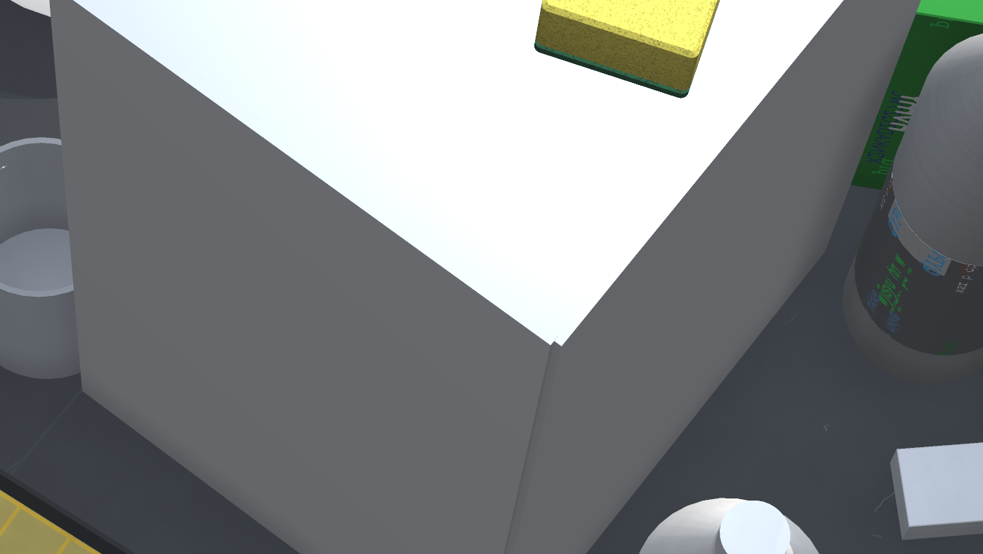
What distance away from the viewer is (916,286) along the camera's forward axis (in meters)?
1.852

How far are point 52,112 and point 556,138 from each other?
1.806 ft

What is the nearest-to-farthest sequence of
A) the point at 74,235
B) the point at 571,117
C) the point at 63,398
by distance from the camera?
the point at 571,117, the point at 74,235, the point at 63,398

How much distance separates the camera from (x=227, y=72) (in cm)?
149.2

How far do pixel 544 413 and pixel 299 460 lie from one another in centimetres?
27.5

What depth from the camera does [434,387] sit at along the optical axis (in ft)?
5.168

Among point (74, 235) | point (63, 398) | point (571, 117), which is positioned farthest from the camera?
point (63, 398)

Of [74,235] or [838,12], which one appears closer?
[838,12]

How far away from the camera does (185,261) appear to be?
1656mm

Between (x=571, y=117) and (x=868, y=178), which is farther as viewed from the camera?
(x=868, y=178)

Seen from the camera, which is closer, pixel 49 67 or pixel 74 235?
pixel 74 235

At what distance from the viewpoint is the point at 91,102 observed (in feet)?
5.175

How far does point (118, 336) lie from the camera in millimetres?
1805

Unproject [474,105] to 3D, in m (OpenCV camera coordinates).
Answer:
(-0.007, -0.068, 1.494)

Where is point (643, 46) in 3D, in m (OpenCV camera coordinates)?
(0.060, -0.090, 1.471)

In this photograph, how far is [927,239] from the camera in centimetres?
180.6

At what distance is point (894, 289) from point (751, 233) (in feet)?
0.618

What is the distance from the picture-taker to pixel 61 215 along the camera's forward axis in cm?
193.0

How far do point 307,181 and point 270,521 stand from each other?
0.426m

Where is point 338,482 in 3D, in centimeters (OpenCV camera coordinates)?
(-7.2, 9.6, 176.0)

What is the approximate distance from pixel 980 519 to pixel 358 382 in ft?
1.356

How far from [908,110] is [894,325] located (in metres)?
0.110

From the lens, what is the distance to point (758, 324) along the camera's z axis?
6.322ft
